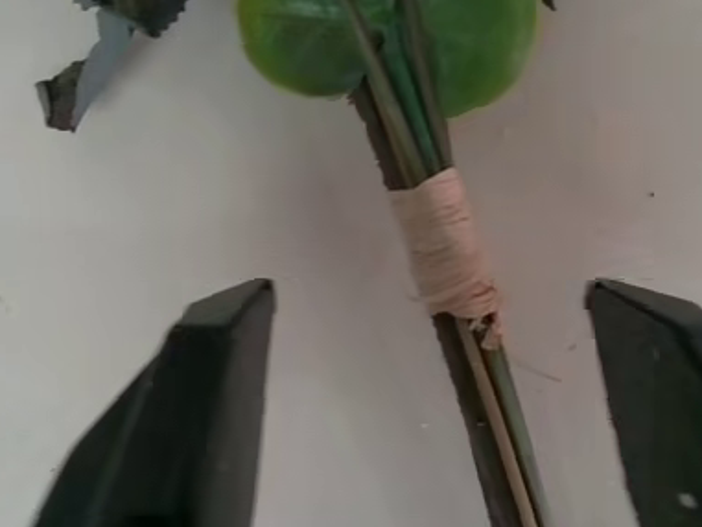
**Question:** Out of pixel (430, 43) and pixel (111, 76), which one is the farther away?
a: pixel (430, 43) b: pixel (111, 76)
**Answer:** b

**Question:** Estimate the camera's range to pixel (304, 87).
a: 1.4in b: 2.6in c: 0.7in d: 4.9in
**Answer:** d

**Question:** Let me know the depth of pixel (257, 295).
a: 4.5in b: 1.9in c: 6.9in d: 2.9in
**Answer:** a

